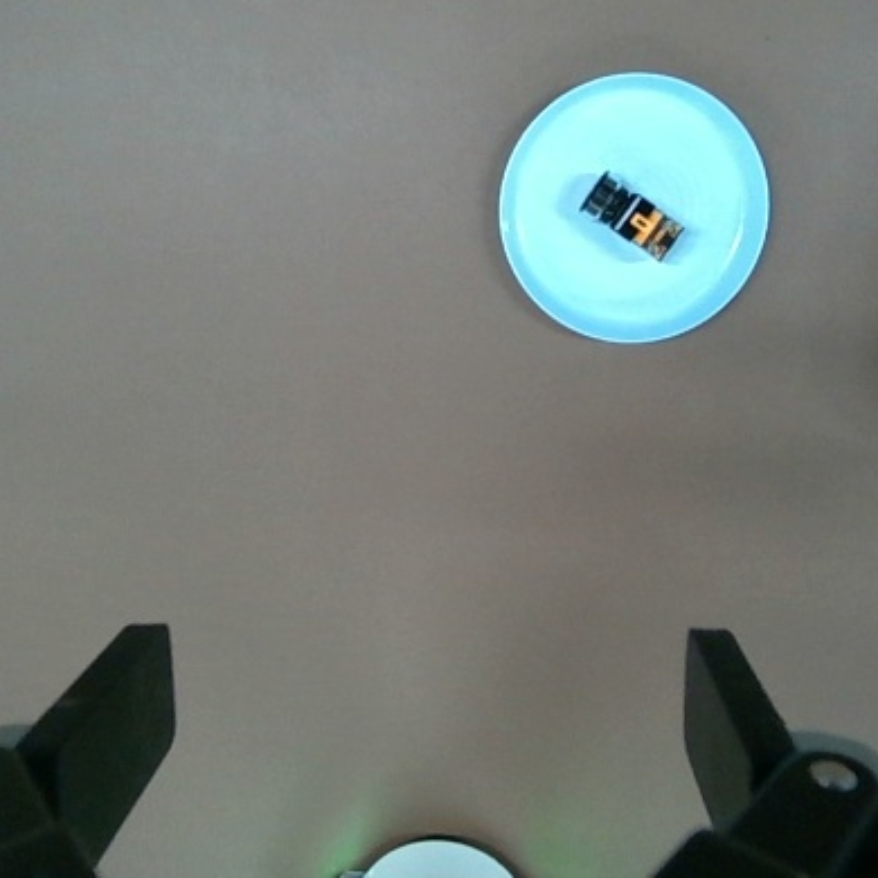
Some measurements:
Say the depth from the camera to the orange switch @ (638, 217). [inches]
23.0 in
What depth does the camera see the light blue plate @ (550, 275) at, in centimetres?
62.7 cm
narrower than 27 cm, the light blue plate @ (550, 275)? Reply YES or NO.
YES
